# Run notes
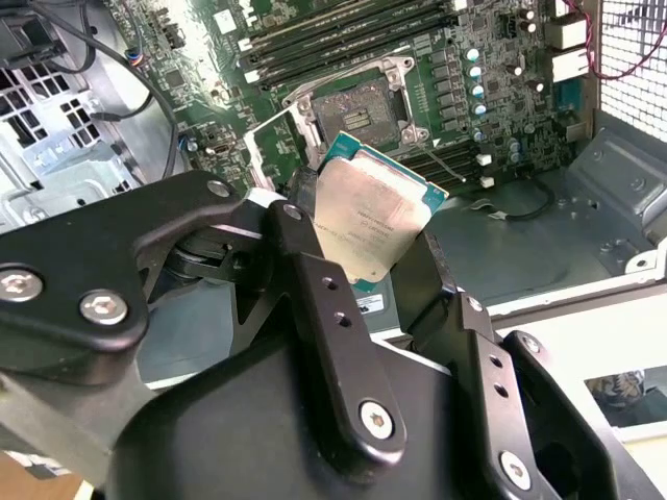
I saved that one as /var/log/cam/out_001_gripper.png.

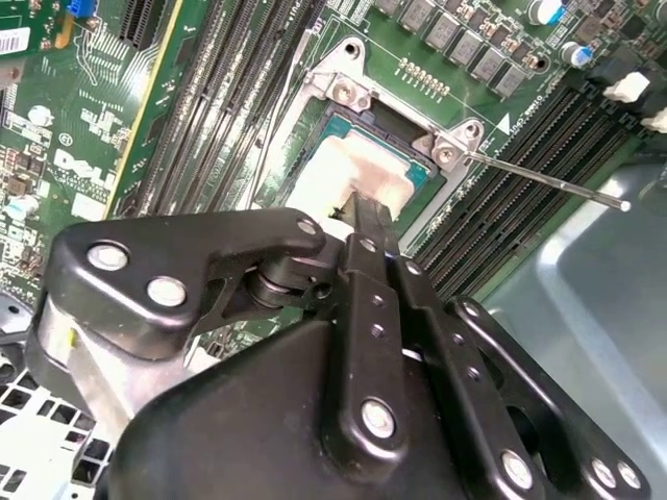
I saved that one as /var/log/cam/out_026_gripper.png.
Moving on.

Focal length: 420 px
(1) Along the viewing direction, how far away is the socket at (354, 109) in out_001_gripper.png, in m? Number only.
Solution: 0.318
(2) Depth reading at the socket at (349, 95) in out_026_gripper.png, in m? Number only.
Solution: 0.152
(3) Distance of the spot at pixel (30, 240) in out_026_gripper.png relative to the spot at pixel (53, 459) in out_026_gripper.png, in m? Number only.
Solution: 0.124
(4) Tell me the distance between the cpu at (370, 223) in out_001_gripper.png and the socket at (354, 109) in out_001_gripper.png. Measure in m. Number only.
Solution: 0.196
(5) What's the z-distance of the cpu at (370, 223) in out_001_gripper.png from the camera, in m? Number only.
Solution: 0.148
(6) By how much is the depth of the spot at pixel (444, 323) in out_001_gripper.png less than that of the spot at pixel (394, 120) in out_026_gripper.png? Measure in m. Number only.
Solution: 0.042
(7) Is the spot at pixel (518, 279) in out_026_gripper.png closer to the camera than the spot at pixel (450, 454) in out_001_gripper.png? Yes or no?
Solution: No
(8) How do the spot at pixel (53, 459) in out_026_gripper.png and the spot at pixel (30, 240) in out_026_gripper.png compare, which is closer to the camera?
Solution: spot at pixel (30, 240) in out_026_gripper.png
